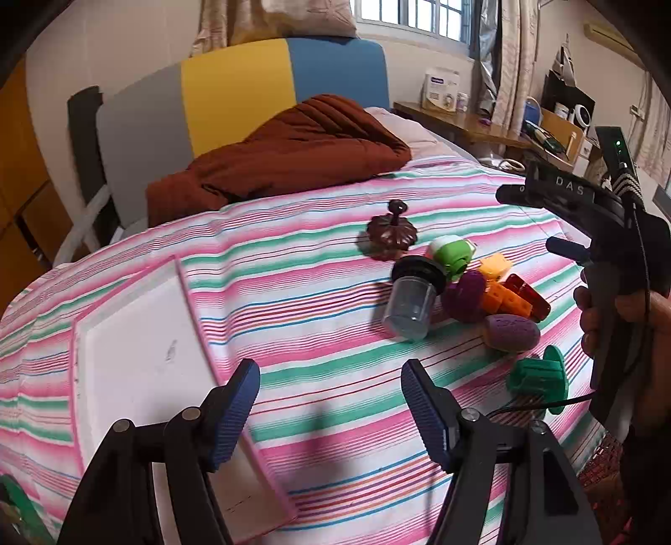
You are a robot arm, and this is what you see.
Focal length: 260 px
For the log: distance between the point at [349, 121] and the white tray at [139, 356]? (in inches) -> around 21.0in
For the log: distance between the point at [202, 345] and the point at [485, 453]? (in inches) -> around 9.3in
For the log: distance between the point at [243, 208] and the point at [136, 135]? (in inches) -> around 27.4in
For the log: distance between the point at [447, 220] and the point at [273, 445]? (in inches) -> around 14.7in
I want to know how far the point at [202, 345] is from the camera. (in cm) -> around 22.1cm
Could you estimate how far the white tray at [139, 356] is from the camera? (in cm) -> around 21.4cm
